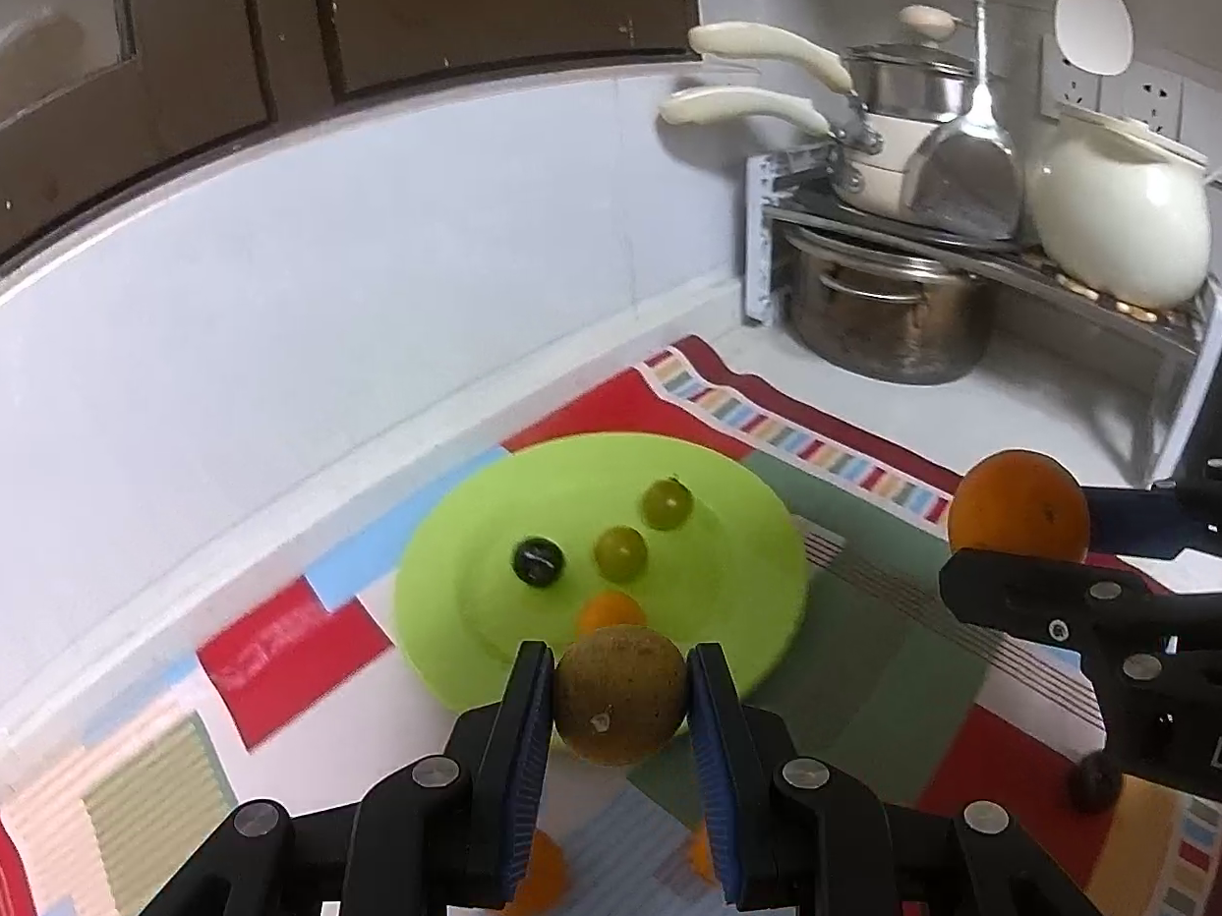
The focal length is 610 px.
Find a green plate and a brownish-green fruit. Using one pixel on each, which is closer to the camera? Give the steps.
Green plate: pixel (753, 528), depth ≈ 32.7 cm
Brownish-green fruit: pixel (620, 695), depth ≈ 10.1 cm
Comparison: 10.1 < 32.7
Closer to the camera: brownish-green fruit
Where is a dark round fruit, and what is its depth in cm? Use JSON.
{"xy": [1097, 783], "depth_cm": 18.1}
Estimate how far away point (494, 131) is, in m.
0.30
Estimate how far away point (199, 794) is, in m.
0.23
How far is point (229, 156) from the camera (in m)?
0.24
